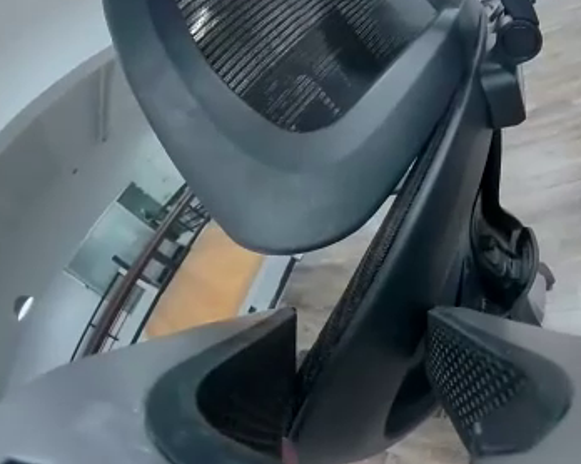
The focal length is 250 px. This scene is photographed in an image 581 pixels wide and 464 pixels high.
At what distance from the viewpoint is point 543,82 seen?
3.177ft

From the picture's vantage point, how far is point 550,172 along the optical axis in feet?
2.608

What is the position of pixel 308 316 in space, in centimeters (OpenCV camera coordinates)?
(10.1, 55.3, 165.4)

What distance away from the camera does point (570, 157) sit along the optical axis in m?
0.721

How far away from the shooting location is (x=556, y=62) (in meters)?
0.907

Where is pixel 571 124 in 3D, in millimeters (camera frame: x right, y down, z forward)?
(1509, -541, 746)

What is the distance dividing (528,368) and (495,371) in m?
0.011

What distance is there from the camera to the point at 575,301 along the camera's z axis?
552 millimetres

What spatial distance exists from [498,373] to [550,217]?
49.85 inches

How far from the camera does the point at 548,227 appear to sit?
0.731 m

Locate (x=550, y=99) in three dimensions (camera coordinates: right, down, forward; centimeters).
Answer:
(159.9, -79.7, 89.8)

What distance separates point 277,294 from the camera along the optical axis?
2.015 metres

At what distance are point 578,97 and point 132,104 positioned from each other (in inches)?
268.95

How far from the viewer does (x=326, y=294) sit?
5.385ft

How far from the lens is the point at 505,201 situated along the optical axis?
953 millimetres
